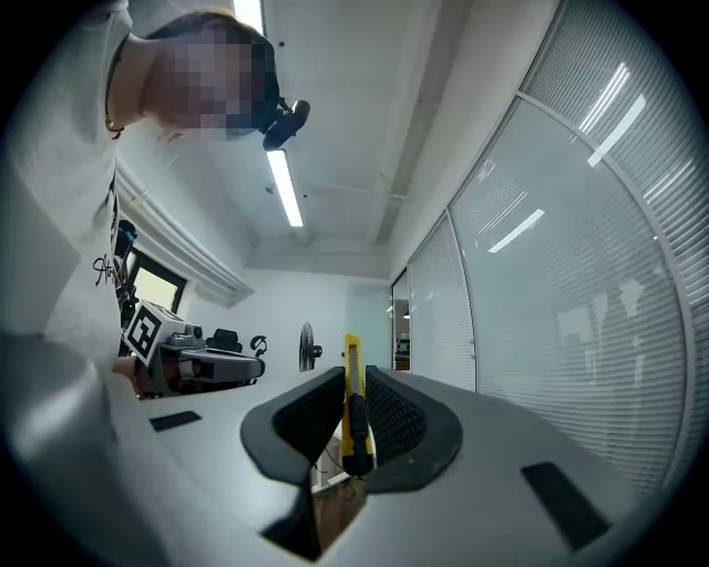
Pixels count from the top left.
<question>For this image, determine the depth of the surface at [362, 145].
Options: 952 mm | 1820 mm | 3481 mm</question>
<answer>1820 mm</answer>
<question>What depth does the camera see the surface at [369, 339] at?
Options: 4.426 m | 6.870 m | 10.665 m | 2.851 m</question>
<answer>2.851 m</answer>
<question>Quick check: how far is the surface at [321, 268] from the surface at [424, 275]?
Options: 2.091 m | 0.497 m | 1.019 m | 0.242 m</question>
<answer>2.091 m</answer>
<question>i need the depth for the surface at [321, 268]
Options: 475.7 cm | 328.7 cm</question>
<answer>328.7 cm</answer>
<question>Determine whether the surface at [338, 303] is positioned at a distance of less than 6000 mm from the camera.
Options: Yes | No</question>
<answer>Yes</answer>
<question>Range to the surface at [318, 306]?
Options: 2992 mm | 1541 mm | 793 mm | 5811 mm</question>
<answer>2992 mm</answer>
